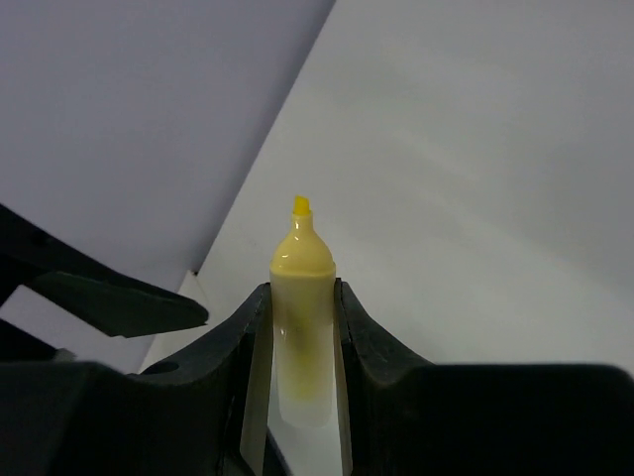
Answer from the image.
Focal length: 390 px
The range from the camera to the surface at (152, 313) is 193mm.
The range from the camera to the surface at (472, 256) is 317mm.
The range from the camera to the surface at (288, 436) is 413mm.
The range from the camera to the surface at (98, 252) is 577mm.
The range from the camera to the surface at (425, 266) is 347mm.
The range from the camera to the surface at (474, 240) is 319mm.
